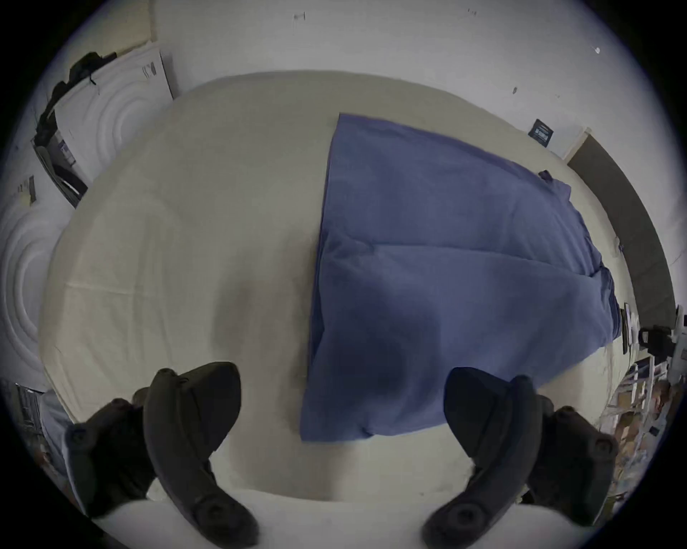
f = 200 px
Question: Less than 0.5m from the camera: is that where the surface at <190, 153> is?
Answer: Yes.

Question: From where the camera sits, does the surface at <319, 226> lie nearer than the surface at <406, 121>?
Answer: Yes.

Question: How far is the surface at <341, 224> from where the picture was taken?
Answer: Somewhere near 0.182m.

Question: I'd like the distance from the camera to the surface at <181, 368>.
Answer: About 0.119m.

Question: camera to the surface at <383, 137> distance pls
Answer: Close to 0.249m.

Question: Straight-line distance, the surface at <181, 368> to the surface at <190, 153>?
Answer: About 0.299m apart.

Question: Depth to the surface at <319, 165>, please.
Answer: Looks like 0.210m.

